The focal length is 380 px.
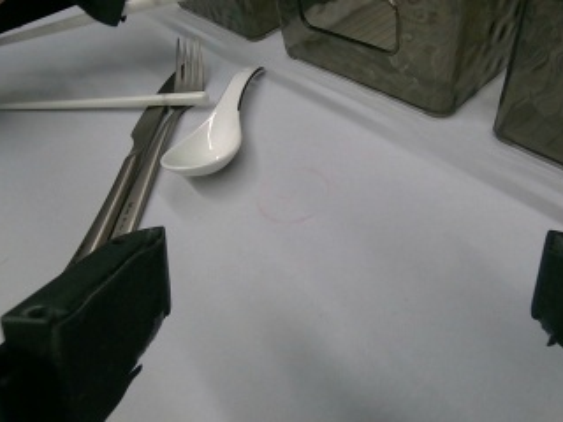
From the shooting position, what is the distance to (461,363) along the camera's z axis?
0.132 meters

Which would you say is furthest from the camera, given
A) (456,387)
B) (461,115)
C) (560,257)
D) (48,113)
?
(48,113)

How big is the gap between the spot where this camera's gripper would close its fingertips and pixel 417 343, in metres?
0.062

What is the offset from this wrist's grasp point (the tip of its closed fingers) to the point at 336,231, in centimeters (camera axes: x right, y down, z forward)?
(0.9, 0.3, 7.1)

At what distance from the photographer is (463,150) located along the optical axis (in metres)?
0.197

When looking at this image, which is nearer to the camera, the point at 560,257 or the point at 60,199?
the point at 560,257

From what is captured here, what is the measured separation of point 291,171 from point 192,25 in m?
0.251

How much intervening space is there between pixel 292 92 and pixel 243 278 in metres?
0.148

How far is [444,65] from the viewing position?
197mm

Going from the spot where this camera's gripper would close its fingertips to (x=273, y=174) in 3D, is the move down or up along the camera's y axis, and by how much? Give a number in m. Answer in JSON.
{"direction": "up", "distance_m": 0.027}

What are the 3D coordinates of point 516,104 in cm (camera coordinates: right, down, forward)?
(11.5, -5.2, 17.8)

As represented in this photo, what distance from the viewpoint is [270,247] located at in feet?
0.610

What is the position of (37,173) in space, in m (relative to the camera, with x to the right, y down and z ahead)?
(-0.165, -0.026, 0.272)

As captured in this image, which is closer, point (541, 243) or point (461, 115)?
point (541, 243)

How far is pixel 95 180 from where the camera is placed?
25.2cm

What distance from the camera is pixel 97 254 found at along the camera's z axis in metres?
0.072

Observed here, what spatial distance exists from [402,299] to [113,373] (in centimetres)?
11.6

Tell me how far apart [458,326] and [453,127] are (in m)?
0.119

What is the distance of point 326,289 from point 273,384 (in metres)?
0.043

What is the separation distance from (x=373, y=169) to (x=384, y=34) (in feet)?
0.480

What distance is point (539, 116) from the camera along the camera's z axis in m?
0.172

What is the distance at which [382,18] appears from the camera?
31.0 cm

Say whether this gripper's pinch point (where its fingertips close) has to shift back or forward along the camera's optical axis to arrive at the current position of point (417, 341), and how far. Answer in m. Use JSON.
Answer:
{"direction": "forward", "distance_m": 0.029}

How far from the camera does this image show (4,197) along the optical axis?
26.2 cm

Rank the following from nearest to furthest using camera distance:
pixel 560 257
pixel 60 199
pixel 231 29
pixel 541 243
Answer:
pixel 560 257 → pixel 541 243 → pixel 60 199 → pixel 231 29

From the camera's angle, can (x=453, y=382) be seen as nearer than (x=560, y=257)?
No

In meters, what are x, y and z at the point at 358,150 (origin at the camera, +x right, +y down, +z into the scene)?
(0.044, -0.035, 0.215)
